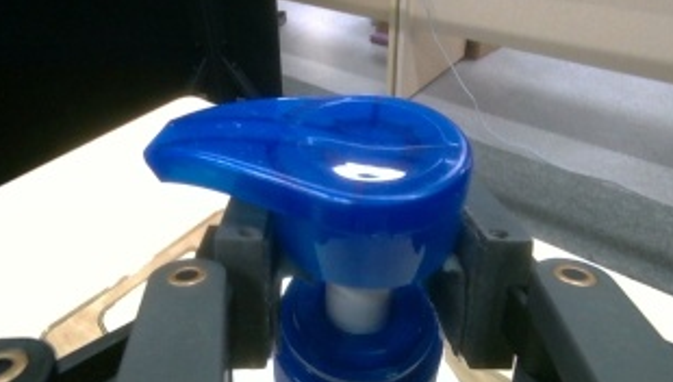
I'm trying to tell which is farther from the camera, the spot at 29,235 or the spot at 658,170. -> spot at 658,170
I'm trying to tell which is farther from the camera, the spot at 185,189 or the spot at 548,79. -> spot at 548,79
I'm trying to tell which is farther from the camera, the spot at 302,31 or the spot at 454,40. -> spot at 302,31
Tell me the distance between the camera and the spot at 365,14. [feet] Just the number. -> 5.4
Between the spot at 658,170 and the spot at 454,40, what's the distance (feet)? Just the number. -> 2.7
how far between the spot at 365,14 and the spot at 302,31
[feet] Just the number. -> 2.5
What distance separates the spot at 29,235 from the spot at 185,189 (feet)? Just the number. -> 0.5
